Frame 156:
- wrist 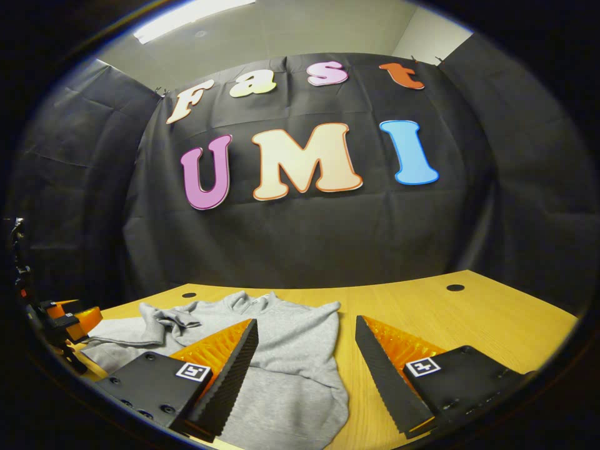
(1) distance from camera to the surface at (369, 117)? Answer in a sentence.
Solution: The camera is 63.7 cm from the surface at (369, 117).
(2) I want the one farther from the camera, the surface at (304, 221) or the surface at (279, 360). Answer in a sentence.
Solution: I'd go with the surface at (304, 221).
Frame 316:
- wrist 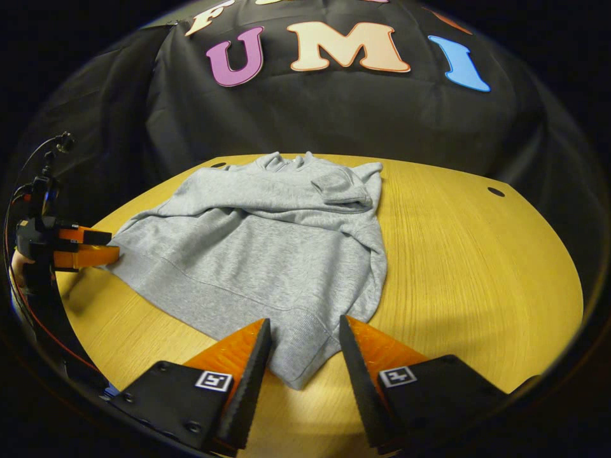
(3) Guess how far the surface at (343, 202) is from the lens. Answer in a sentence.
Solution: That's 27.1 cm.
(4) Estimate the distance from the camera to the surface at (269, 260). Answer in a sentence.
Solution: It's roughly 21.0 cm from the lens.
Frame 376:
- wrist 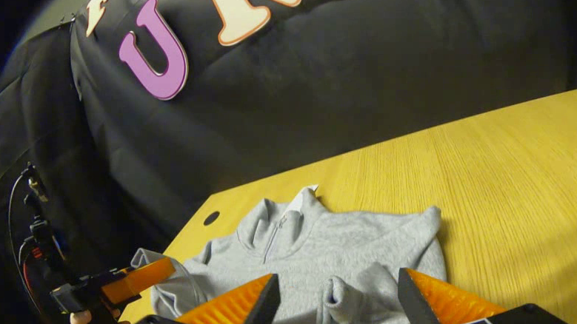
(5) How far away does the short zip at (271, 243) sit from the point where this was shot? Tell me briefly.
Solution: Close to 33.2 cm.
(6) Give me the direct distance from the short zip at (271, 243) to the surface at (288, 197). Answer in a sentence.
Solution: It comes to 14.4 cm.
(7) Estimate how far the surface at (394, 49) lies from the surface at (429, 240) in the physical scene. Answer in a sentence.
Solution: I'd say 36.2 cm.
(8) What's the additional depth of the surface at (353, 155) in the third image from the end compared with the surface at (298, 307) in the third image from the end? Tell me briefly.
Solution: Looks like 19.3 cm.
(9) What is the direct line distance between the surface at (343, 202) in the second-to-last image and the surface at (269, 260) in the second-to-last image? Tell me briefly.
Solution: Roughly 13.4 cm in a straight line.
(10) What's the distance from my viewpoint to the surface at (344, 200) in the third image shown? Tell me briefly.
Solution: Maybe 36.4 cm.
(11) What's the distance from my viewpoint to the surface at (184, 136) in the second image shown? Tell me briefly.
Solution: Somewhere near 70.7 cm.
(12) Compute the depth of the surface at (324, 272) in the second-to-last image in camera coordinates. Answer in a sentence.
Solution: It's 18.1 cm away.
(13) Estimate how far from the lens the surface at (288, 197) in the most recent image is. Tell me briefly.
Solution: Around 46.2 cm.
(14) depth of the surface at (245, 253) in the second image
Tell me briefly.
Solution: Somewhere near 21.9 cm.
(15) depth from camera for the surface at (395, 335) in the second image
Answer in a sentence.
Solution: It's roughly 13.7 cm from the lens.
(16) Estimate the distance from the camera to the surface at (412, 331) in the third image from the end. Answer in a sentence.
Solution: The camera is 28.6 cm from the surface at (412, 331) in the third image from the end.
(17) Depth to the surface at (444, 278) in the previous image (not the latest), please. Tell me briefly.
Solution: About 18.1 cm.
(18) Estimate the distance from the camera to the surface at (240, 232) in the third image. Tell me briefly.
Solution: Looks like 38.5 cm.
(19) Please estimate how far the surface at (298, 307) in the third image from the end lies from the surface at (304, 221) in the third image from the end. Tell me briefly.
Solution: Close to 31.9 cm.
